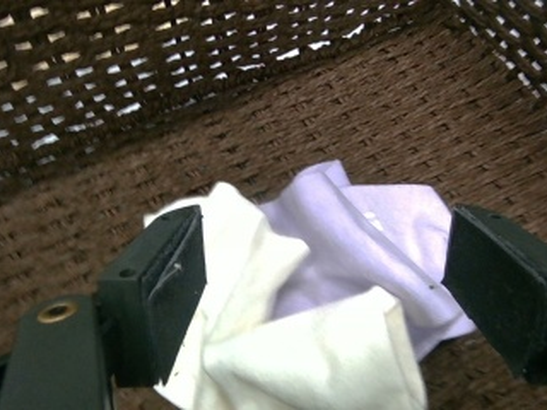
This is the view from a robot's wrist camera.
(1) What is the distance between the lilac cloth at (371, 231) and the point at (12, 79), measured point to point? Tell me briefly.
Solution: Just about 17.4 cm.
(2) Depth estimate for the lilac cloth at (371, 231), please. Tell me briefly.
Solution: About 16.0 cm from the camera.
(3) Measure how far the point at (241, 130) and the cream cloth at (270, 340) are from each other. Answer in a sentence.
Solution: That's roughly 13.4 cm.
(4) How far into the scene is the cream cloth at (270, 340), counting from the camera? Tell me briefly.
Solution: Approximately 13.6 cm.
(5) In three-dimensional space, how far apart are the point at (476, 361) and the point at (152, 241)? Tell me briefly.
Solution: Straight line: 17.4 cm.
